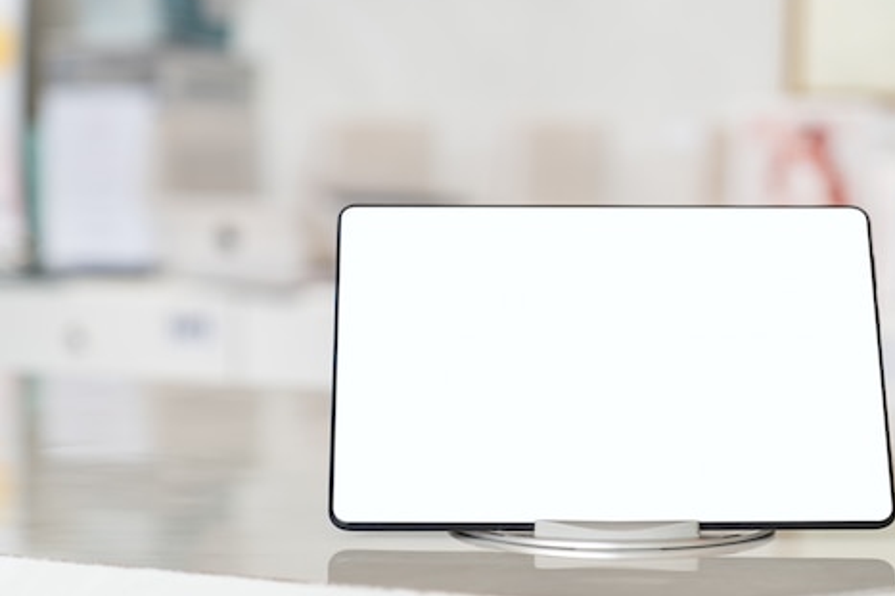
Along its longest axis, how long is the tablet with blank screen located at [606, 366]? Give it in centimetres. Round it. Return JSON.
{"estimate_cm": 25}

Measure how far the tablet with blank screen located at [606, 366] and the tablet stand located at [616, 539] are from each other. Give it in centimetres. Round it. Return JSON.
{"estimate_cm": 8}

